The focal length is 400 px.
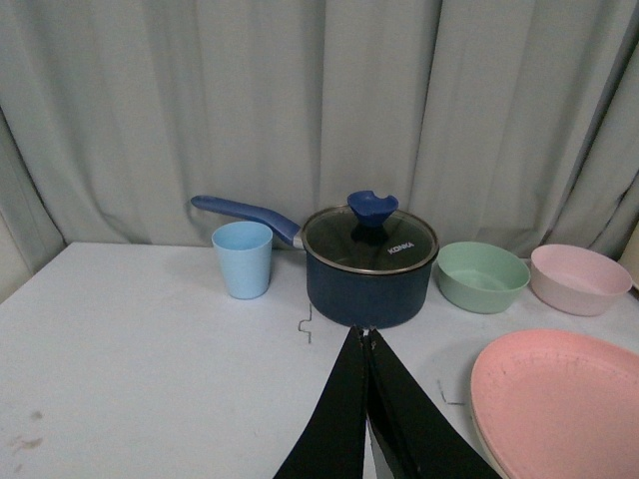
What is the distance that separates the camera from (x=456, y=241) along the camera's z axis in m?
0.599

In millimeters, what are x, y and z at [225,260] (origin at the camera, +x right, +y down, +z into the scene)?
(-117, 19, 495)

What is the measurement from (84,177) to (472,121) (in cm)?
53.2

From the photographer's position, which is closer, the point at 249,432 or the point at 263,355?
the point at 249,432

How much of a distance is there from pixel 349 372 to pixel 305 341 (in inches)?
15.83

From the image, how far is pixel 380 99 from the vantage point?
18.81 inches

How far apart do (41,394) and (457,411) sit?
1.374 feet

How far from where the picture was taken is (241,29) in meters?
0.443

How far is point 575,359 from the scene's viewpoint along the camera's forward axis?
42.9 centimetres

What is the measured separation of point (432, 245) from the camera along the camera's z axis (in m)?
0.485

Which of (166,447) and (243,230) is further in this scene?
(243,230)

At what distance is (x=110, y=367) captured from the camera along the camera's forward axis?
43.4 centimetres

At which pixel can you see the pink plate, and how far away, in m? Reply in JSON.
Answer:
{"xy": [565, 405], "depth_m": 0.387}

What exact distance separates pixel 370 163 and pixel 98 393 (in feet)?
1.355

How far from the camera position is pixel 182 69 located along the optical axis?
0.480 m

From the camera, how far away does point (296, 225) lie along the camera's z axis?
54.6 cm

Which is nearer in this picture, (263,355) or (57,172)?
(263,355)

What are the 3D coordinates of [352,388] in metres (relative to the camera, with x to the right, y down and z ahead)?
(0.006, 0.027, 0.076)
